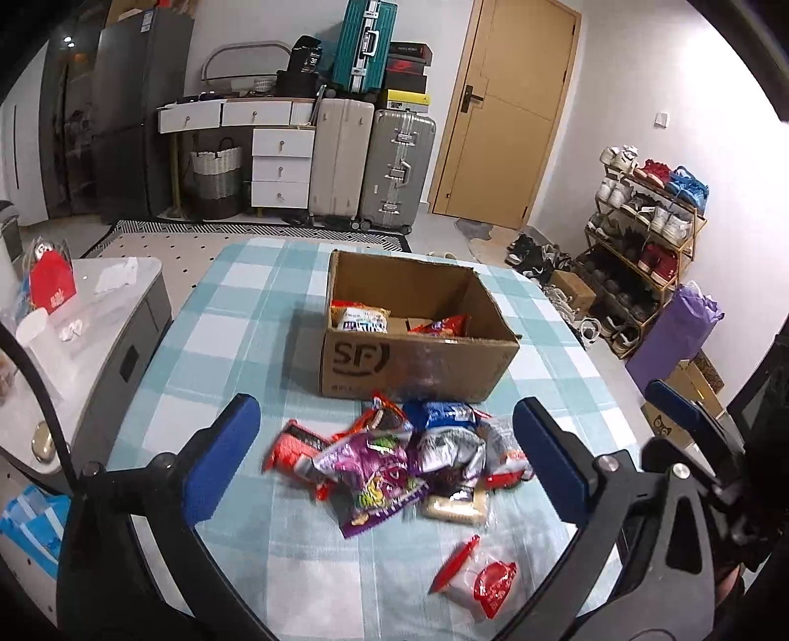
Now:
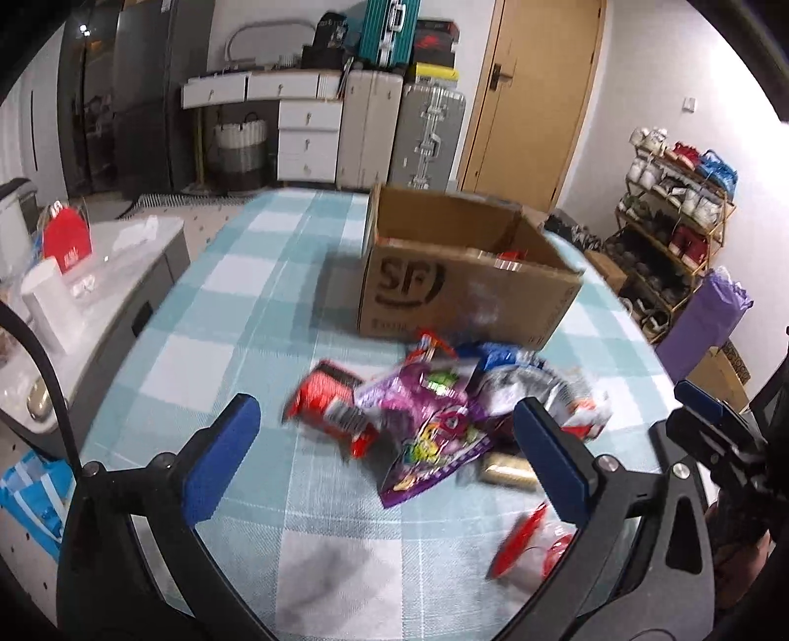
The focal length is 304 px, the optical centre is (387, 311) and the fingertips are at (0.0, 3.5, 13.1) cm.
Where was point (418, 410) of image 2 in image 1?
[365, 467]
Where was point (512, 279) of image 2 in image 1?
[451, 350]
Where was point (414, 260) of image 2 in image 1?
[362, 342]
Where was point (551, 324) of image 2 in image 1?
[493, 379]
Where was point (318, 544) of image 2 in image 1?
[294, 565]
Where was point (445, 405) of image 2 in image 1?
[388, 462]
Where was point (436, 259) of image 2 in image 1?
[380, 341]
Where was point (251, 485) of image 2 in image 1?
[239, 522]
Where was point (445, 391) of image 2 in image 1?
[387, 452]
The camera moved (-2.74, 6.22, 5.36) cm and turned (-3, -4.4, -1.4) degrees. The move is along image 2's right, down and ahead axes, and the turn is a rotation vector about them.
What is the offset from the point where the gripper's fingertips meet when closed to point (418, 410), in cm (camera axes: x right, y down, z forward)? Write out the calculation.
In image 1: (365, 467)
Lens distortion: too large to triangulate
Depth ≈ 21.8 cm
Right of the camera ≈ 2.3 cm
Down from the camera ≈ 7.5 cm
From the fingertips = (right, down, depth) - fingertips = (2.3, 7.5, 21.8) - (0.0, 3.5, 13.1) = (2.3, 4.0, 8.7) cm
Is that point where the fingertips would close? no
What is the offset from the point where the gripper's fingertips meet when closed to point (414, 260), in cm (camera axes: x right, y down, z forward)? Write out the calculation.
In image 1: (362, 342)
Lens distortion: small
With the camera's turn undone = (362, 342) rotated by (3, 4.4, 1.4) degrees = (385, 326)
Shift in y = 326 - 260 = 66 px
Pixels from centre = 326 - 311 = 15 px
Depth = (focal length · move down - pixels from centre · move ahead) / shift = (304 · 6.22 - 15 · 5.36) / 66 = (1890.88 - 80.4) / 66 = 1810.48 / 66 = 27.4 cm
Right of the camera = (x - centre x) · depth / focal length = (414 - 387) · 27.4 / 304 = 2.4 cm
Down from the camera = (y - centre y) · depth / focal length = (260 - 311) · 27.4 / 304 = -4.6 cm
From the fingertips = (right, down, depth) - fingertips = (2.4, -4.6, 27.4) - (0.0, 3.5, 13.1) = (2.4, -8.1, 14.3) cm
Is that point where the fingertips would close? no
